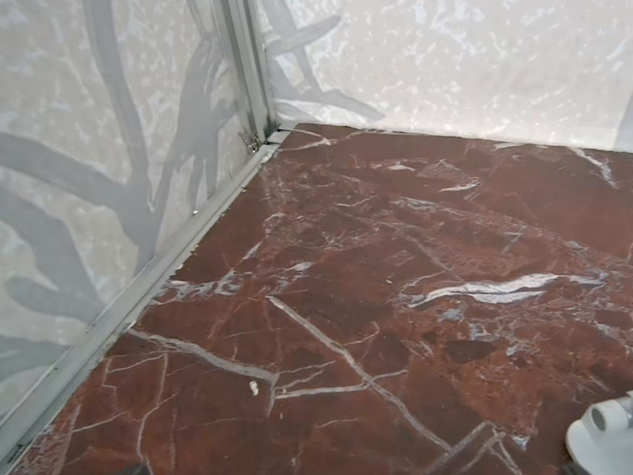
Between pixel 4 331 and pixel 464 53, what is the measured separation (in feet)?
1.407

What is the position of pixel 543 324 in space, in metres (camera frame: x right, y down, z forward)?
(0.135, 0.048, 0.226)

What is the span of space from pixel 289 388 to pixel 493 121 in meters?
0.338

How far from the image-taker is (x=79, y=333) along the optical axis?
33.4 centimetres

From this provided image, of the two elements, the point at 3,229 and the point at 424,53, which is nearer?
the point at 3,229

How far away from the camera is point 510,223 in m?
0.294

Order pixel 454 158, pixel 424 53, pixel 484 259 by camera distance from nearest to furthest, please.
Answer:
pixel 484 259
pixel 454 158
pixel 424 53

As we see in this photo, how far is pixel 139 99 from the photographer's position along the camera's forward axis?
1.191 feet

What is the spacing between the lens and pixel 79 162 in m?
0.321

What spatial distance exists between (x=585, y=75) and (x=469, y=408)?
32.3 centimetres

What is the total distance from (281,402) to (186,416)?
5.0 centimetres

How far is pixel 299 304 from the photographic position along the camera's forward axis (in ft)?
0.865

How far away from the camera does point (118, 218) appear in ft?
1.173

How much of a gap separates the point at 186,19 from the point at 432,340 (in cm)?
35.0

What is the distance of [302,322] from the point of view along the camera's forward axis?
0.252 meters

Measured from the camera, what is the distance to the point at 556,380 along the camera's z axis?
0.200 metres

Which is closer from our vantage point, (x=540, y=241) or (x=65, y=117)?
(x=540, y=241)

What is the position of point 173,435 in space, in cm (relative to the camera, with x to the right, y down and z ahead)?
(-7.2, 9.5, 21.0)

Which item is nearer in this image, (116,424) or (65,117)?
(116,424)

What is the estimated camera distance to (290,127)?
0.489 m

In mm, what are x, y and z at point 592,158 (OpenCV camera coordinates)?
(246, -65, 341)

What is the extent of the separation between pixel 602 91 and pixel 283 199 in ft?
1.014

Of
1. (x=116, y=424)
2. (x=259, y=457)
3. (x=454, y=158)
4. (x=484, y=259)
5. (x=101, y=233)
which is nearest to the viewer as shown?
(x=259, y=457)
